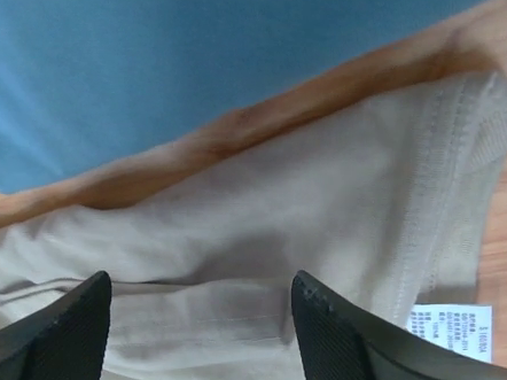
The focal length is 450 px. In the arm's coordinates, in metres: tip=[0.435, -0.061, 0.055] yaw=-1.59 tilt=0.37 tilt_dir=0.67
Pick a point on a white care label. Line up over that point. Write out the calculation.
White care label: pixel (460, 330)
Spot straight below the gripper: (220, 232)
Offset right in the image ≈ 0.095 m
Offset up in the image ≈ -0.027 m
Image right, in the arm's axes = (cos(yaw), sin(yaw)) = (cos(-1.59), sin(-1.59)) = (-0.019, -1.000)
Image up, in the arm's axes = (-sin(yaw), cos(yaw)) = (1.000, -0.019)
Move = offset right · image right + offset up · image up = 0.095 · (-0.019, -1.000) + (-0.027) · (1.000, -0.019) = (-0.029, -0.094) m
Target = tip + move = (0.435, -0.061) + (-0.029, -0.094) = (0.406, -0.155) m
Distance to move = √((-0.029)² + (-0.094)²) = 0.098 m
Lined up before moving (within 0.02 m)? 0.098 ≥ 0.02, so no
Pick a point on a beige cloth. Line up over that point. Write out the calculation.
Beige cloth: pixel (366, 199)
Spot straight below the gripper: (220, 232)
Offset right in the image ≈ 0.051 m
Offset up in the image ≈ 0.023 m
Image right, in the arm's axes = (cos(yaw), sin(yaw)) = (cos(-1.59), sin(-1.59)) = (-0.019, -1.000)
Image up, in the arm's axes = (-sin(yaw), cos(yaw)) = (1.000, -0.019)
Move = offset right · image right + offset up · image up = 0.051 · (-0.019, -1.000) + 0.023 · (1.000, -0.019) = (0.022, -0.051) m
Target = tip + move = (0.435, -0.061) + (0.022, -0.051) = (0.457, -0.112) m
Distance to move = √(0.022² + (-0.051)²) = 0.056 m
Lined up before moving (within 0.02 m)? 0.056 ≥ 0.02, so no
